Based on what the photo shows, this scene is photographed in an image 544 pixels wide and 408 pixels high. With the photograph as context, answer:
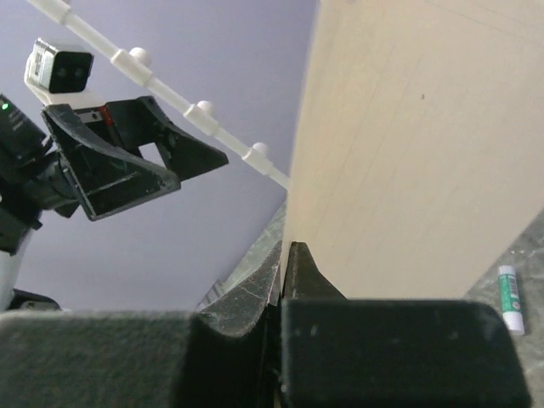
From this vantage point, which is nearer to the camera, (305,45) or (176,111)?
(176,111)

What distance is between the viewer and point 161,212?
865 mm

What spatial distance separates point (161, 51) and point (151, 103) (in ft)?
1.41

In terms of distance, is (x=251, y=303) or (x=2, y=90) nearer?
(x=251, y=303)

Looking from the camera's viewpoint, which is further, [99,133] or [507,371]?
[99,133]

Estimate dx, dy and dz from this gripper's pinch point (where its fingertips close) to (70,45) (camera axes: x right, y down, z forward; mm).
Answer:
(-193, -163, 204)

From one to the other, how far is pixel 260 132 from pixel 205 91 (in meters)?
0.16

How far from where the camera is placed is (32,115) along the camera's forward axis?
74.4cm

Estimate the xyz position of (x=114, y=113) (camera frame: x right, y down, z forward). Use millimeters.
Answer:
(-156, -90, 382)

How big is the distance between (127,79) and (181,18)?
171 millimetres

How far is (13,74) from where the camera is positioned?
718 millimetres

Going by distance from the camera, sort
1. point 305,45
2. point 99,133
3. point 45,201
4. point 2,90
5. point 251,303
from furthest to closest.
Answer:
point 305,45, point 2,90, point 45,201, point 99,133, point 251,303

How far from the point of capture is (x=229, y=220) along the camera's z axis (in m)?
0.93

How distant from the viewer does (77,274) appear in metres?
0.83

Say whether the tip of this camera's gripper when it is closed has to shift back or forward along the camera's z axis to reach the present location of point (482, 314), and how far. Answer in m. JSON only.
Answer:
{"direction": "back", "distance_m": 0.118}

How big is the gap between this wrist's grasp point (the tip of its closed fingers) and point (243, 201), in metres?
0.79

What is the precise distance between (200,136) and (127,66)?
0.23 m

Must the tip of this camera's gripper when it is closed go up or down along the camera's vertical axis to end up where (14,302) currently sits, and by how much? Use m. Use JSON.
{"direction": "down", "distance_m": 0.119}

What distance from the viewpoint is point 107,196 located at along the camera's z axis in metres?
0.33

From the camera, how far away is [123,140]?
15.13 inches

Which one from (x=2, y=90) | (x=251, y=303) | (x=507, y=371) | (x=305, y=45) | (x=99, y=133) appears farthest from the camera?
(x=305, y=45)

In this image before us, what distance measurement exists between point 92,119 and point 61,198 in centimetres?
10.2

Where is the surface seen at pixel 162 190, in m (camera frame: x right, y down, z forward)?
(-0.091, -0.011, 0.321)

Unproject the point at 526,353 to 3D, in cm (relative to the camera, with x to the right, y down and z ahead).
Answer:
(27.8, 16.3, 37.6)

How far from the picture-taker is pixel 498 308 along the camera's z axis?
1.381 feet

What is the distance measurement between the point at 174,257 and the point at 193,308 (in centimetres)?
15.9

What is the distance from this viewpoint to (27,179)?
1.310ft
